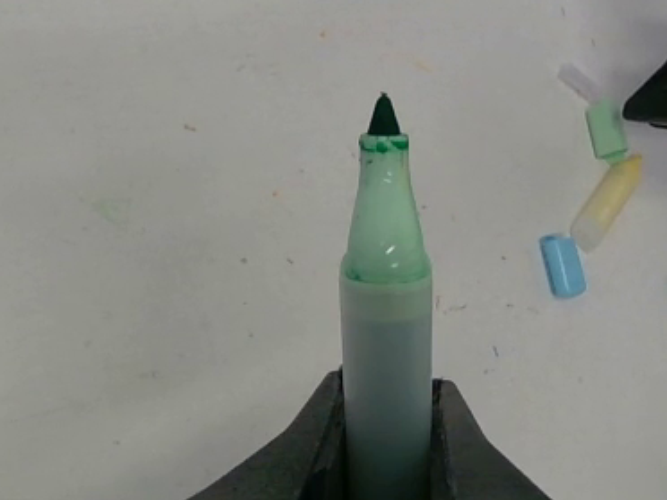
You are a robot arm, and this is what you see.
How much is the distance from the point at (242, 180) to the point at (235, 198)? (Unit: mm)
12 mm
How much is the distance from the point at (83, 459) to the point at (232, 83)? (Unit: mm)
211 mm
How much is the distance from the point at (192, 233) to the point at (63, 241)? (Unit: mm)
61 mm
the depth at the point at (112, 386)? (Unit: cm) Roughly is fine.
34 cm
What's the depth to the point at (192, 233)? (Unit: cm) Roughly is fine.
38 cm
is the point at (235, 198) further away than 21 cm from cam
yep
